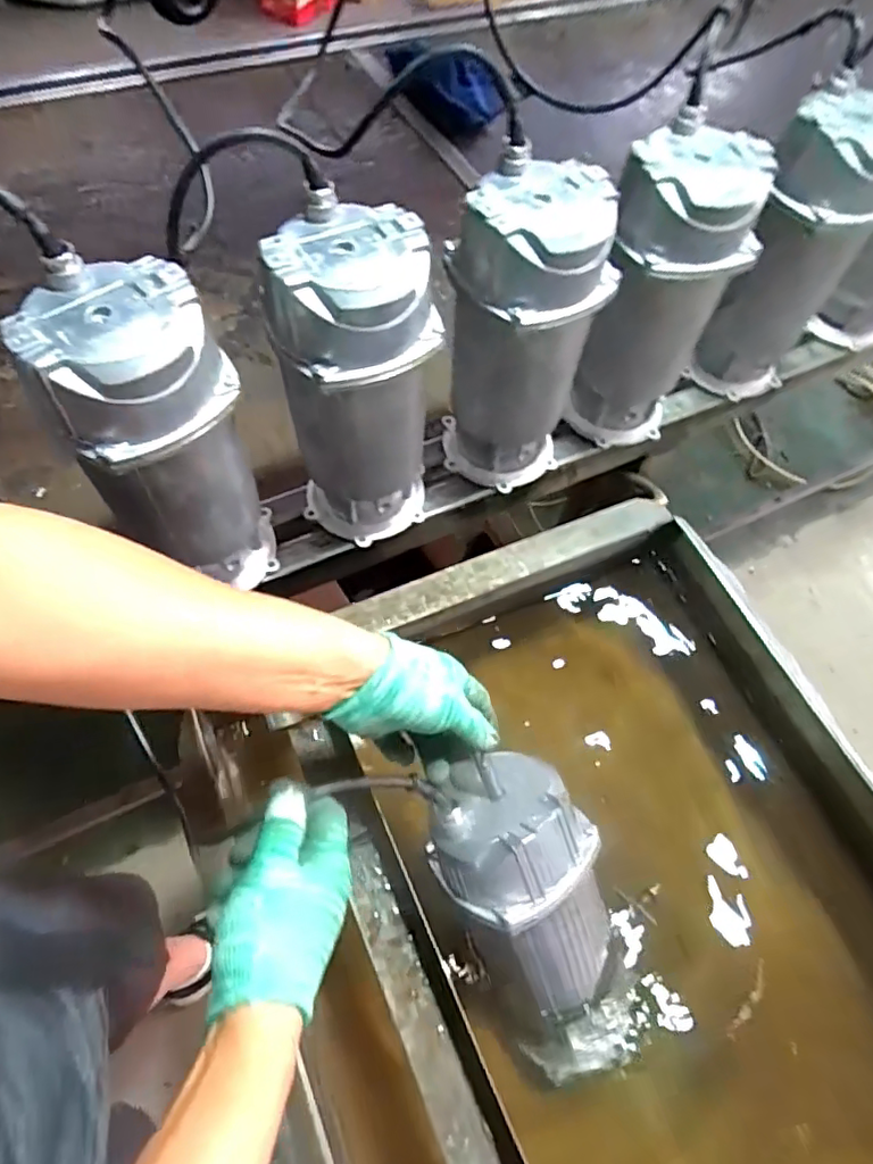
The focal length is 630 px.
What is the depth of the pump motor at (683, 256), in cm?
64.9
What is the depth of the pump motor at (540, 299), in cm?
61.8
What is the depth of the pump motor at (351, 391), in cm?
57.5
